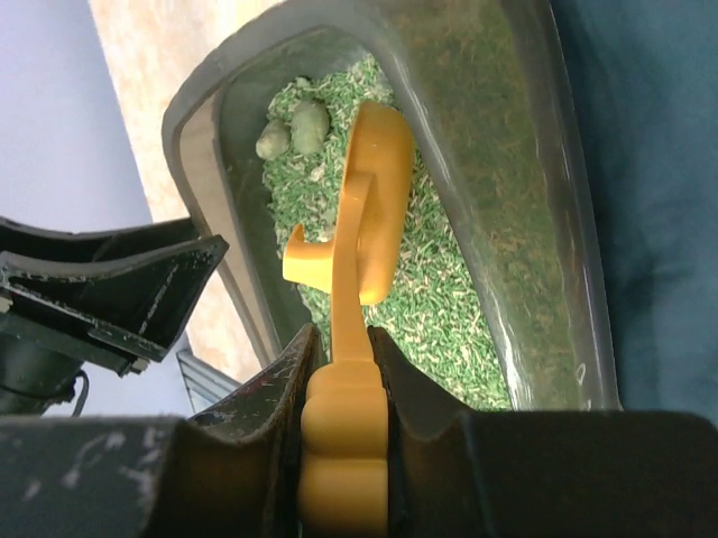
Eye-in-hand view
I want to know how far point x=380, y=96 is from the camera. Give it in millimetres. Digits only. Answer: 283
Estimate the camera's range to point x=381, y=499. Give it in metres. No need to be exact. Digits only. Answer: 0.08
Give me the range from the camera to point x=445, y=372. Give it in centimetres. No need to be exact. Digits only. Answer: 30
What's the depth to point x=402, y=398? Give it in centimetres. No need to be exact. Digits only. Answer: 9
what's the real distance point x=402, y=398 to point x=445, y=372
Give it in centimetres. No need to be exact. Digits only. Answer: 22
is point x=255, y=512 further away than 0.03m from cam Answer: yes
